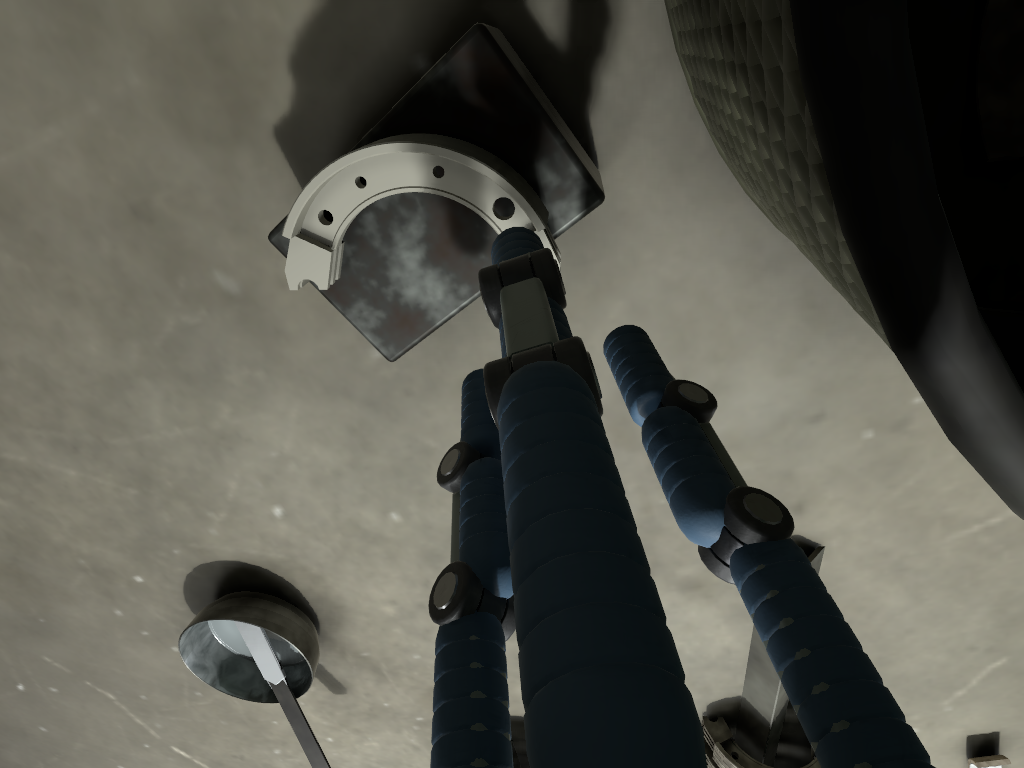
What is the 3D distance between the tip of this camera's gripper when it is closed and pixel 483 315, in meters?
0.12

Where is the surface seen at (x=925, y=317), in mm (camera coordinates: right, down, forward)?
(63, -10, 85)

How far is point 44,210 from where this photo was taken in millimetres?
289

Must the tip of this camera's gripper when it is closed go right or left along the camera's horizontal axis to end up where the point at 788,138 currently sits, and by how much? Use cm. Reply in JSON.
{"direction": "right", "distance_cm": 4.4}

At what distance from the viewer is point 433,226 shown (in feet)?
0.73

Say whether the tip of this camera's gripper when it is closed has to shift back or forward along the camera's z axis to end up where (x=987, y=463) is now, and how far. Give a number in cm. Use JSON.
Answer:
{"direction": "back", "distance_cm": 7.7}

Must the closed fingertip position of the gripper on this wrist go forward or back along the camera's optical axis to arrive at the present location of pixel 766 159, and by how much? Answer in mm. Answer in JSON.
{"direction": "back", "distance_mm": 29}

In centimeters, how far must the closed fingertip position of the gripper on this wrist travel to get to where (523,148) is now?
8.2

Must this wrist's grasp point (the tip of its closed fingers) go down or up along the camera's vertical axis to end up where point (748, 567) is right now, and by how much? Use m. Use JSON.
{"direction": "down", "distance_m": 0.048}

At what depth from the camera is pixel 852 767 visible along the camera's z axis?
0.284 ft

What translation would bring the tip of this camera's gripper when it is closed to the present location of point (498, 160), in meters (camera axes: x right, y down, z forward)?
(-0.016, -0.071, 0.028)

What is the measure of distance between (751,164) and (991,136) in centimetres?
12.2

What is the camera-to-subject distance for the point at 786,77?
0.10 metres

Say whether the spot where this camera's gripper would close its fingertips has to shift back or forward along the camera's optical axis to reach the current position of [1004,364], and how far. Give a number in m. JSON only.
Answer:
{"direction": "back", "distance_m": 0.086}

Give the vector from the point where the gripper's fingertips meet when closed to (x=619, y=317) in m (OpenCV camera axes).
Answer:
(0.044, -0.024, 0.113)

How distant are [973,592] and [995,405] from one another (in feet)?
1.21

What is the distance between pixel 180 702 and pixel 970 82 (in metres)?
0.71

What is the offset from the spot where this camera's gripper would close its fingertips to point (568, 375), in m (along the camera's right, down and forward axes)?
(-0.002, 0.009, -0.089)

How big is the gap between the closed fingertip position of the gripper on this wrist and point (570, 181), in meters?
0.07

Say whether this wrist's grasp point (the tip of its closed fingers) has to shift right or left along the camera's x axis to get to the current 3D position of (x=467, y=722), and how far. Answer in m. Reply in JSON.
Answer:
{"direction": "left", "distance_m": 0.020}
